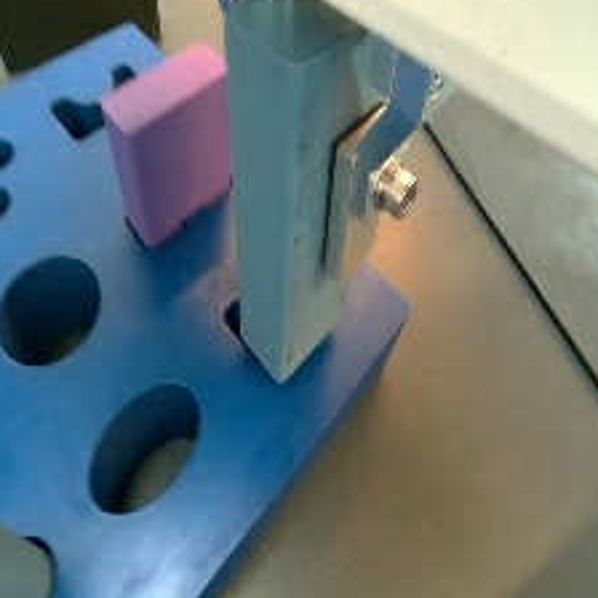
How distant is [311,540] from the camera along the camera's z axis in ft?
0.649

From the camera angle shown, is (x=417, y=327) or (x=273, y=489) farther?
(x=417, y=327)

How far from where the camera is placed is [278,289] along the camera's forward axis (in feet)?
0.474

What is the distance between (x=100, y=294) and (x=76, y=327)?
40 millimetres

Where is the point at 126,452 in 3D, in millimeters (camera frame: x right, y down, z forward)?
(-77, 51, 182)

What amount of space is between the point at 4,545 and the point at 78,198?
0.133m

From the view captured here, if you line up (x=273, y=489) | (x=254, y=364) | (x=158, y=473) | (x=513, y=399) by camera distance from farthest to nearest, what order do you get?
(x=513, y=399) → (x=158, y=473) → (x=254, y=364) → (x=273, y=489)

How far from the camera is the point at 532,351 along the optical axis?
0.259 metres

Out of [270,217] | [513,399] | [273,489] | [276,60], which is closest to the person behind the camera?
[276,60]

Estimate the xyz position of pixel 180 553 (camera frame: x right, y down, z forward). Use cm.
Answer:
(-4.2, 6.7, 14.4)

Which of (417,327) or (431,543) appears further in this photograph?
(417,327)

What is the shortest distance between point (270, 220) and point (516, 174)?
0.231 metres

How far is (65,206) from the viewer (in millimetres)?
201

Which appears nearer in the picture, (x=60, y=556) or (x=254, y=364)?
(x=60, y=556)

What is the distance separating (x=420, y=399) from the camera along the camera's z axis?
23.6cm

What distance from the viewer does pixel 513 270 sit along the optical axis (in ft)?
0.938

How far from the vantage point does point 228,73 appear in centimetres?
11.5

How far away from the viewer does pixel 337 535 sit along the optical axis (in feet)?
0.657

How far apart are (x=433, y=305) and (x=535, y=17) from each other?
21.1cm

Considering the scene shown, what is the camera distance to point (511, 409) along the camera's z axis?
24.0 centimetres

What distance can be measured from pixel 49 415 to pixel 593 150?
0.581 feet

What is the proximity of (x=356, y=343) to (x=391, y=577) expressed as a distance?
8.5 centimetres

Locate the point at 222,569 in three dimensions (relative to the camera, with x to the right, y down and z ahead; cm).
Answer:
(-2.8, 7.5, 15.2)
